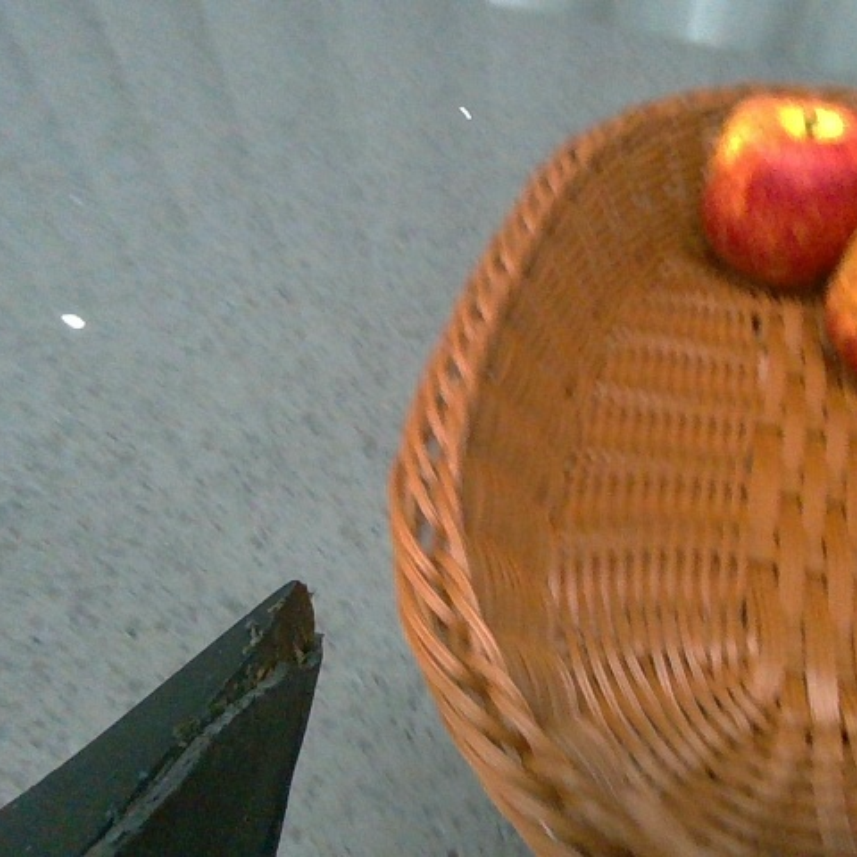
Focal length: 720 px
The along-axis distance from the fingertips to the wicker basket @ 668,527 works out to 10.5 cm.
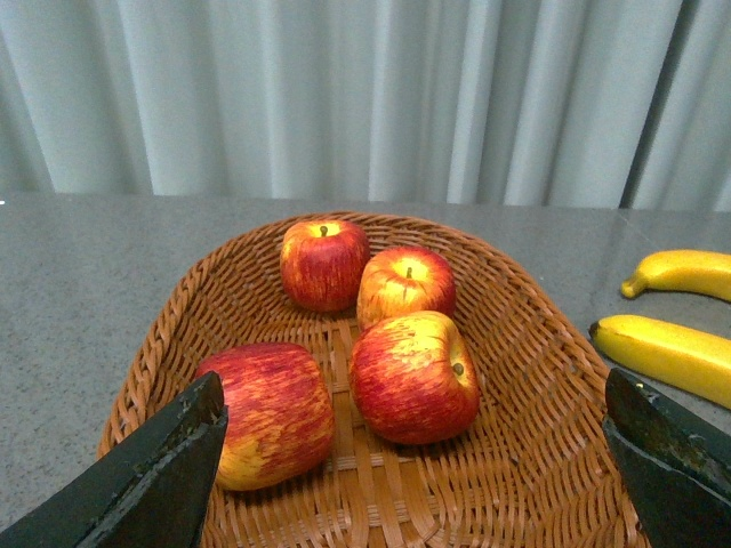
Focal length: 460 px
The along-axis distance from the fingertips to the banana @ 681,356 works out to 16.0 cm.
